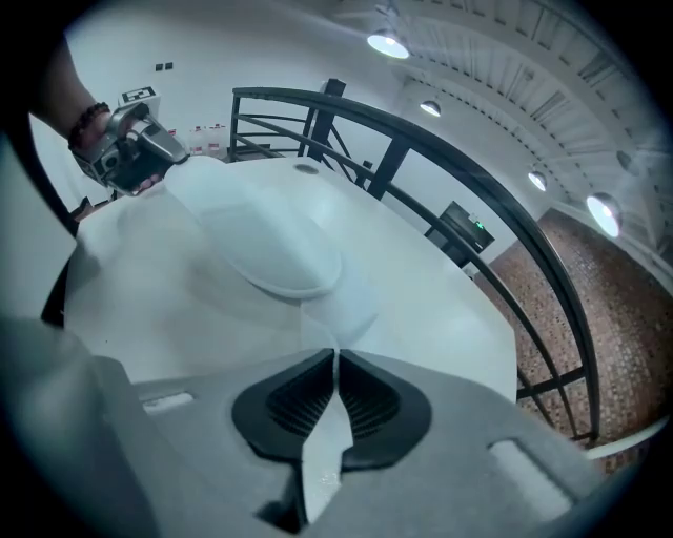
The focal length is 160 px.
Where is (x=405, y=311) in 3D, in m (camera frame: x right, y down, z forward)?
(0.088, 0.057, 0.197)

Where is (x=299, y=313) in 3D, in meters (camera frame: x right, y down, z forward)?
(-0.039, 0.044, 0.150)

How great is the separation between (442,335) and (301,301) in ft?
0.651

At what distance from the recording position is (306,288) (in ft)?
0.542

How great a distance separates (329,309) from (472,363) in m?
0.240

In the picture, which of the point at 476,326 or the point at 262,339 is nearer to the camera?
the point at 262,339

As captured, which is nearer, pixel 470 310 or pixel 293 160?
pixel 470 310

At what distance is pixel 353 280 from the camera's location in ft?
0.652

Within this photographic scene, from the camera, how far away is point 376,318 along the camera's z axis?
0.177 m

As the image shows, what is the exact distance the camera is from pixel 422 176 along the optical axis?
4.021 m

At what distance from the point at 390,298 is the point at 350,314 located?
0.216 ft

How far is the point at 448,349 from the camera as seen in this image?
18.2cm

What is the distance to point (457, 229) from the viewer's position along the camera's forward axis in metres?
4.242

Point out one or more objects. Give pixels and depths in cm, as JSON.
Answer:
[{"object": "footwear", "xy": [263, 247], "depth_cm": 17.5}]

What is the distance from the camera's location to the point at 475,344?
0.667 ft

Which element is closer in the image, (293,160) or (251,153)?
(293,160)

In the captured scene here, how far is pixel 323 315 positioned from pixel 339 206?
0.716 feet

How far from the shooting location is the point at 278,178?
0.291 meters
